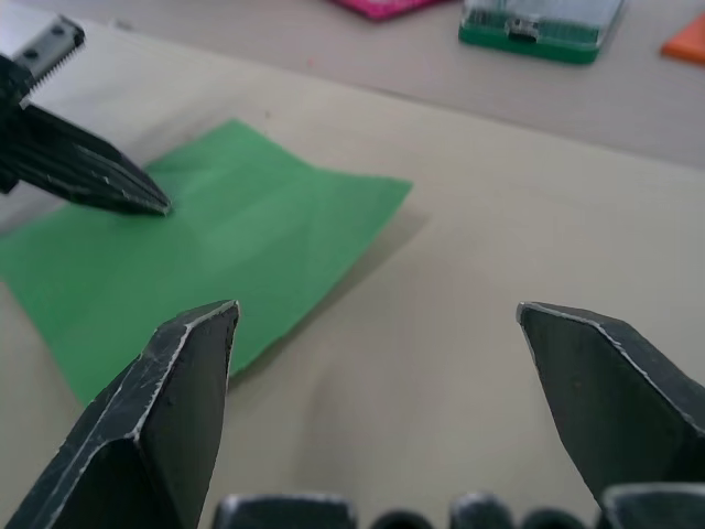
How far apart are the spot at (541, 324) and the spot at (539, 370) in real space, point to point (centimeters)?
around 1.1cm

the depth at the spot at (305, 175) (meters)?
around 0.236m

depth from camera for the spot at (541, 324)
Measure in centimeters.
around 9.6cm

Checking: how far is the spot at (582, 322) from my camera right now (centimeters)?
around 7.9cm

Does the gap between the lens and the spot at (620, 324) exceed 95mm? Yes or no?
no

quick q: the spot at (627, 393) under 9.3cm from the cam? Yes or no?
yes

